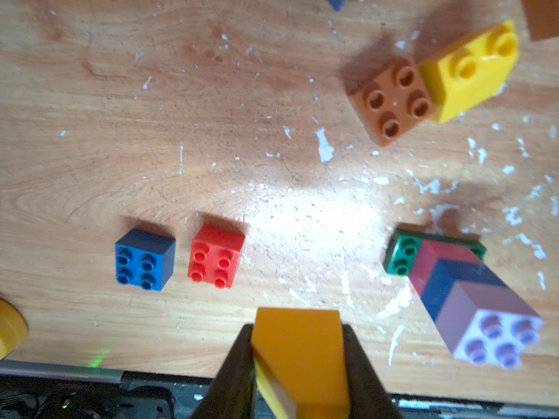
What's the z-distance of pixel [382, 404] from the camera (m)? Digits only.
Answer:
0.057
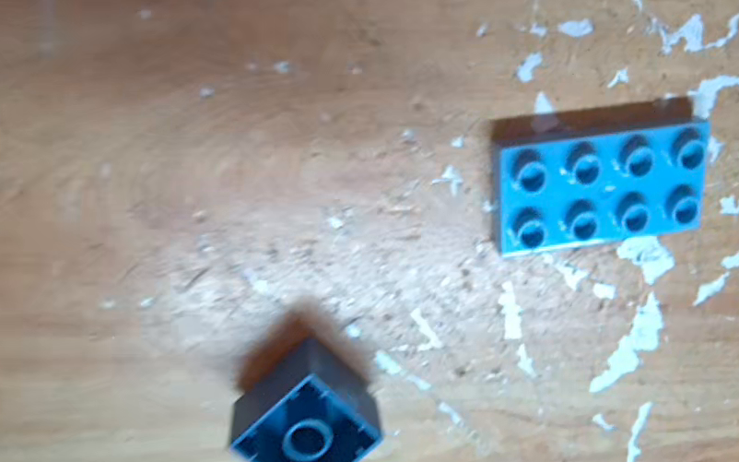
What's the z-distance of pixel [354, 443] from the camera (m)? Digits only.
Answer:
0.182
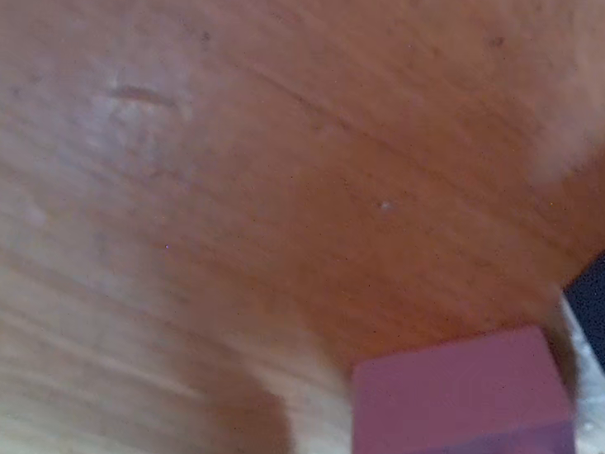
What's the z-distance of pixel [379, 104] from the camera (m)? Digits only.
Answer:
0.075
